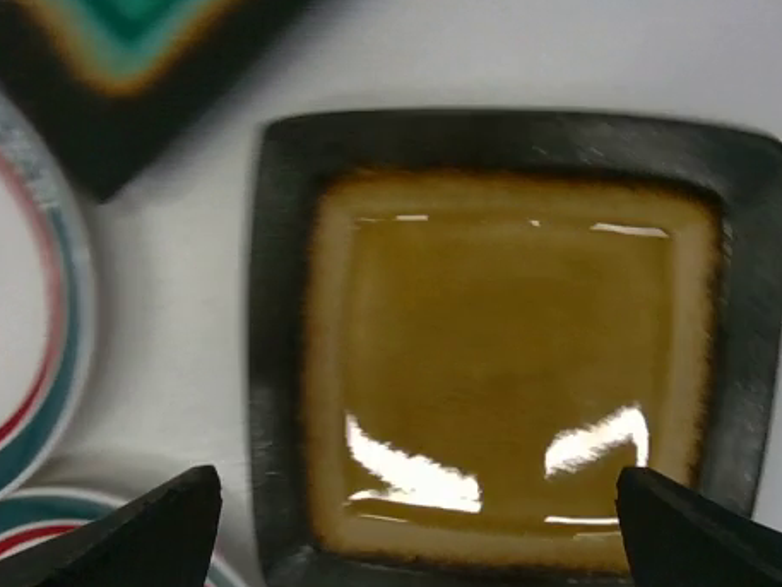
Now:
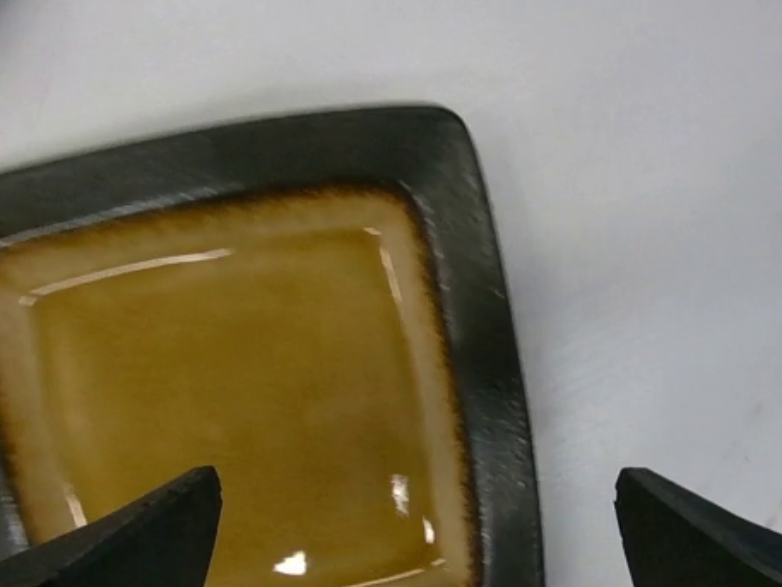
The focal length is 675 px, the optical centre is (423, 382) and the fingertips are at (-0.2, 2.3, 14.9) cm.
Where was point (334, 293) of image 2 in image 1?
[619, 276]
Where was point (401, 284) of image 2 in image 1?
[684, 283]
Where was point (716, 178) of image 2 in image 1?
out of view
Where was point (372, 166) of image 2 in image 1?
[699, 177]
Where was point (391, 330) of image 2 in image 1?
[661, 320]
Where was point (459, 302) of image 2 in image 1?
[736, 309]
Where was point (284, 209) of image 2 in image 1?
[605, 196]
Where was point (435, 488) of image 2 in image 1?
[657, 464]
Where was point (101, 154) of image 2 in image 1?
[472, 113]
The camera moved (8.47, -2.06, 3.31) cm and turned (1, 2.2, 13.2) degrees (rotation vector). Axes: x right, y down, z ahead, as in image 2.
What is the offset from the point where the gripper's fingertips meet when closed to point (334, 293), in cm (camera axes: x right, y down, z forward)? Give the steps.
Same point in image 1: (619, 276)
Lens distortion: small
Without the rotation = (619, 276) rotated by (-1, -2.2, -13.2) degrees = (563, 250)
Disparity in x = 563 - 334 = 229 px
Pixels from centre = 563 - 423 = 140 px
Depth = (focal length * move right - pixels from centre * move ahead) / disparity = (675 * 8.47 - 140 * 3.31) / 229 = (5717.25 - 463.4) / 229 = 5253.85 / 229 = 22.9 cm
Right of the camera = (x - centre x) * depth / focal length = (334 - 423) * 22.9 / 675 = -3.0 cm
Down from the camera = (y - centre y) * depth / focal length = (293 - 382) * 22.9 / 675 = -3.0 cm
From the fingertips = (right, down, depth) - fingertips = (-3.0, -3.0, 22.9) - (-0.2, 2.3, 14.9) = (-2.8, -5.3, 8.0) cm
Between the fingers? no
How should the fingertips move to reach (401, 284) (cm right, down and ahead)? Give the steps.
Same point in image 1: (684, 283)
Lens distortion: small
Without the rotation = (684, 283) rotated by (-1, -2.2, -13.2) degrees = (627, 243)
Disparity in x = 627 - 401 = 226 px
Pixels from centre = 627 - 423 = 204 px
Depth = (focal length * move right - pixels from centre * move ahead) / disparity = (675 * 8.47 - 204 * 3.31) / 226 = (5717.25 - 675.24) / 226 = 5042.01 / 226 = 22.3 cm
Right of the camera = (x - centre x) * depth / focal length = (401 - 423) * 22.3 / 675 = -0.7 cm
Down from the camera = (y - centre y) * depth / focal length = (284 - 382) * 22.3 / 675 = -3.2 cm
From the fingertips = (right, down, depth) - fingertips = (-0.7, -3.2, 22.3) - (-0.2, 2.3, 14.9) = (-0.5, -5.5, 7.4) cm
Between the fingers? no
